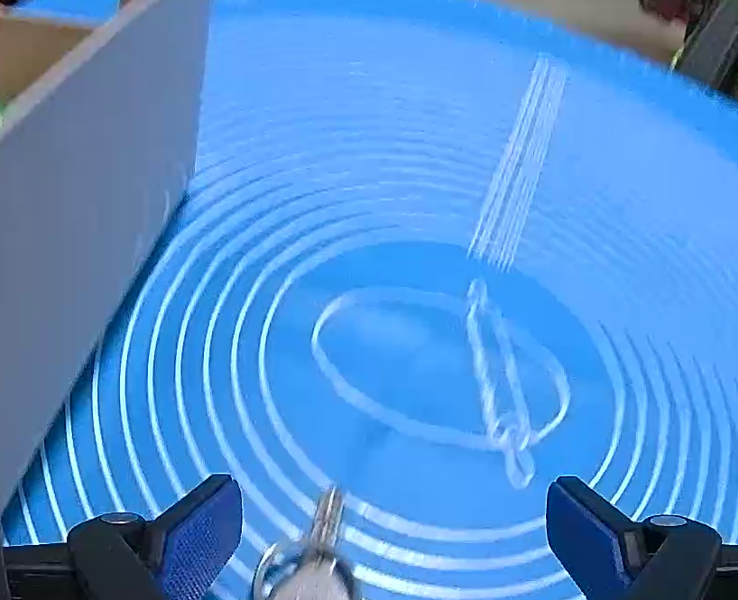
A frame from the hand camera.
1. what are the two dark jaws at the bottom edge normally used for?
they're normally used for gripping and picking things up.
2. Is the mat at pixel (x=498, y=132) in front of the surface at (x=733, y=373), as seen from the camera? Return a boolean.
false
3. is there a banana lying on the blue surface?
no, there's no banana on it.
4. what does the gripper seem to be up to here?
it looks like it's open and moving in to pick up the metal object near the bottom of the view.
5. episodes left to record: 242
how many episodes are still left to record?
242 episodes
